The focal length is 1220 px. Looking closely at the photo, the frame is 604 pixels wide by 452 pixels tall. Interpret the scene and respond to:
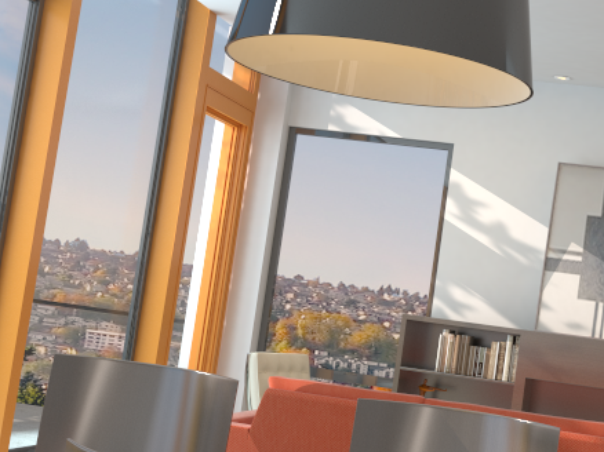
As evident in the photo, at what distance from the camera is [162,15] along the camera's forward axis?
8644mm

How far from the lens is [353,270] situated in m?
10.0

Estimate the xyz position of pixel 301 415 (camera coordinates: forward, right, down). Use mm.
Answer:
(4934, 1, 757)

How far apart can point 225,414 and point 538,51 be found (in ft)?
20.3

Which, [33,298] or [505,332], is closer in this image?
[33,298]

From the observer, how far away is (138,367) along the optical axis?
3131 millimetres

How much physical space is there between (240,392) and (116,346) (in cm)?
164

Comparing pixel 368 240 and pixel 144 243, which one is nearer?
pixel 144 243

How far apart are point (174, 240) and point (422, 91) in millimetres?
6459

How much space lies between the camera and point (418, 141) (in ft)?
32.6

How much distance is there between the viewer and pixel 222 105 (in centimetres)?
941

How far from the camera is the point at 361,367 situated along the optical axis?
9907mm

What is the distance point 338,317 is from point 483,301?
121 cm

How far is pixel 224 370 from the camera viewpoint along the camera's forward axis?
10023 millimetres

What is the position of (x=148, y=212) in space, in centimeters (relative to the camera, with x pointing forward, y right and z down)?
(883, -107, -9)

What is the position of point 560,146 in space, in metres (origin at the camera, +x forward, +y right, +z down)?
(9.54, 2.05, -0.63)

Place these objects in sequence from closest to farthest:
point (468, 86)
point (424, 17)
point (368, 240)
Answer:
point (424, 17) → point (468, 86) → point (368, 240)

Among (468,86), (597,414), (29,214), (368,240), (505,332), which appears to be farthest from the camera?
(368,240)

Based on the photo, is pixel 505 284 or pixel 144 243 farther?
pixel 505 284

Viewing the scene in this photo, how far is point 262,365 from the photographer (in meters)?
7.25

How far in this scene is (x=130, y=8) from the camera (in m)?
8.17

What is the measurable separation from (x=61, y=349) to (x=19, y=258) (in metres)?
1.06

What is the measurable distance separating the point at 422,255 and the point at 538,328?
123 cm
